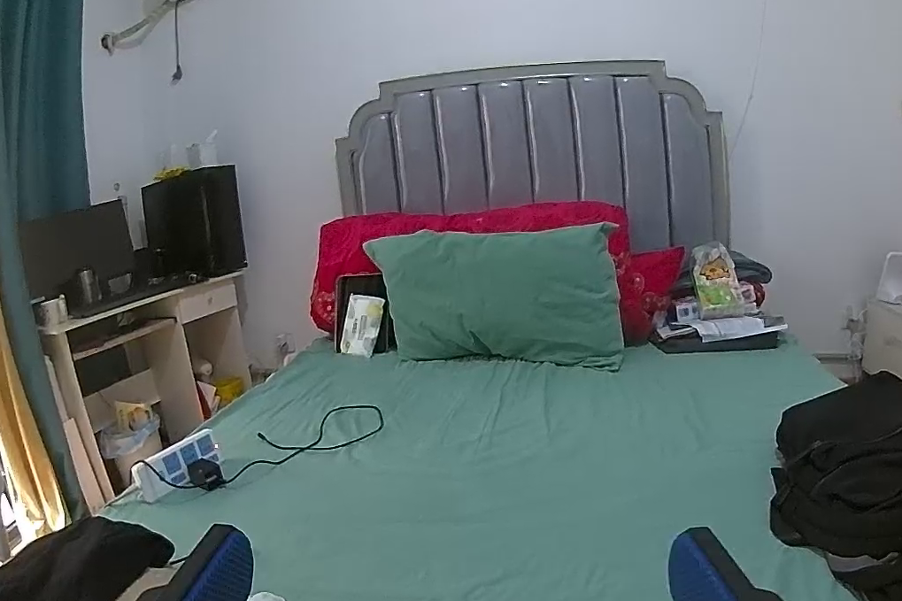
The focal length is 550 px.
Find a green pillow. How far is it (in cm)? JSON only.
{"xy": [463, 294], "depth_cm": 142.7}
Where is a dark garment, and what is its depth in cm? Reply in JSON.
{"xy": [104, 562], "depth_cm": 55.0}
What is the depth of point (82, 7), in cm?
143.4
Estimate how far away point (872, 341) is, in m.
1.792
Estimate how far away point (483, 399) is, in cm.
119.2
